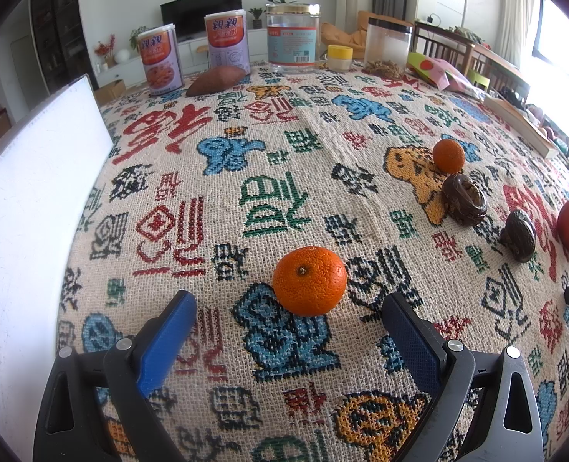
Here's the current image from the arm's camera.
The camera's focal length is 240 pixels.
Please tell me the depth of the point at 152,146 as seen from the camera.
About 0.205 m.
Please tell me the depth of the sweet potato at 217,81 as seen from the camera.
About 0.268 m.
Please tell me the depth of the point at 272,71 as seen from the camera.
About 0.336 m.
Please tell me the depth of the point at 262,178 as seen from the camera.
About 0.169 m.
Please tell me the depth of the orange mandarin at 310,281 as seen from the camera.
About 0.096 m.
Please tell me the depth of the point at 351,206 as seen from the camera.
About 0.150 m.
